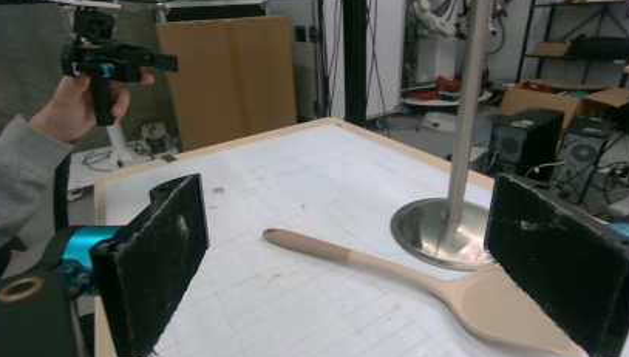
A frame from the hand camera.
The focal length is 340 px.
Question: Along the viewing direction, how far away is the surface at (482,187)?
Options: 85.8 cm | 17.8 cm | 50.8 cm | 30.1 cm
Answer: 50.8 cm

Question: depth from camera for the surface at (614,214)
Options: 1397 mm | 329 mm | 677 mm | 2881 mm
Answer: 1397 mm

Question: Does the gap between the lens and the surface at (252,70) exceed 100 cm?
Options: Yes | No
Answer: Yes

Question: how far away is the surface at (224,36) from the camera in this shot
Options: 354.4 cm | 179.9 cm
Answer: 179.9 cm

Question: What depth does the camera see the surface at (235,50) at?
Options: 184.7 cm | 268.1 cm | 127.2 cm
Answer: 184.7 cm

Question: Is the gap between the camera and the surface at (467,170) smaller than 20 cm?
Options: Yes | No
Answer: No

